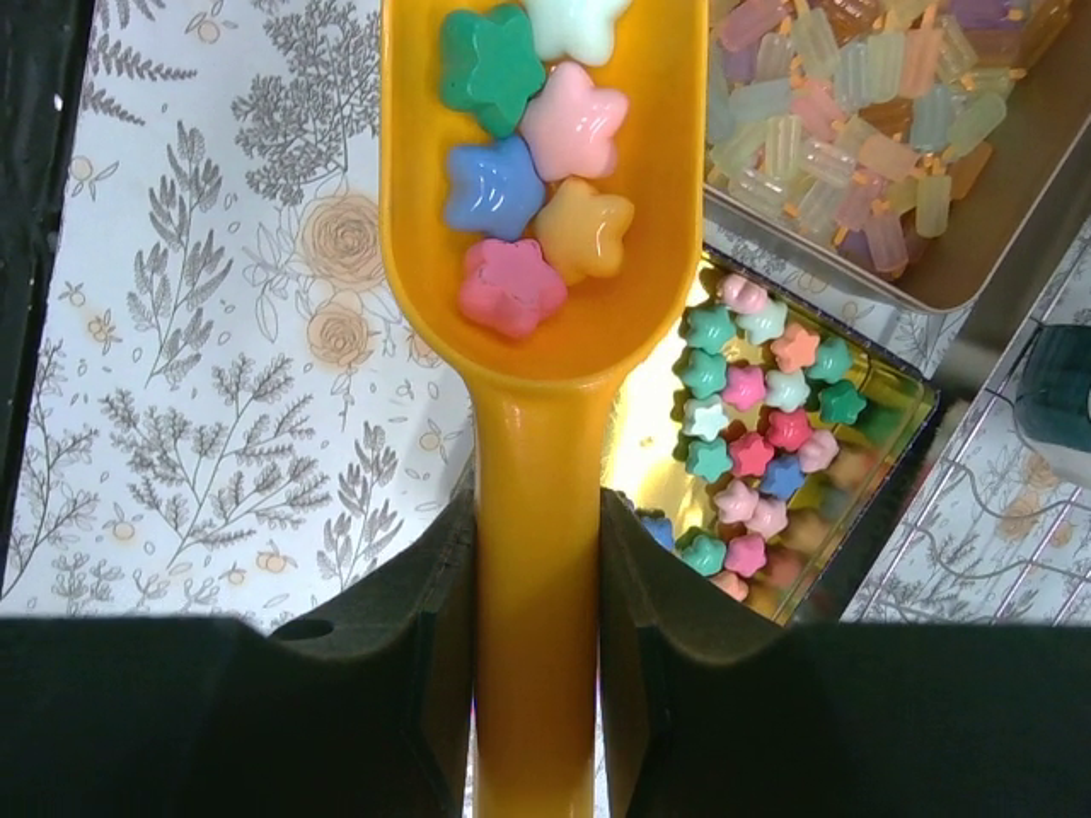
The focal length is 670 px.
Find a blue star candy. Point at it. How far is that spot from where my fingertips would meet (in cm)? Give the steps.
Where the fingertips would meet: pixel (539, 503), depth ≈ 14.9 cm
Blue star candy: pixel (498, 191), depth ≈ 12.2 cm
Forward = object depth - fingertip depth = 12.2 - 14.9 = -2.7 cm
Right of the fingertips ≈ -0.7 cm
Down from the fingertips ≈ -6.0 cm
Distance = √(forward² + right² + down²) = √((-2.7)² + (-0.7)² + (-6.0)²) = 6.6 cm
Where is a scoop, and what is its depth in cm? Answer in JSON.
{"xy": [542, 391], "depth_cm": 11.0}
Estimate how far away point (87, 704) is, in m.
0.031
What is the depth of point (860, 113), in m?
0.295
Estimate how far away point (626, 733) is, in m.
0.081
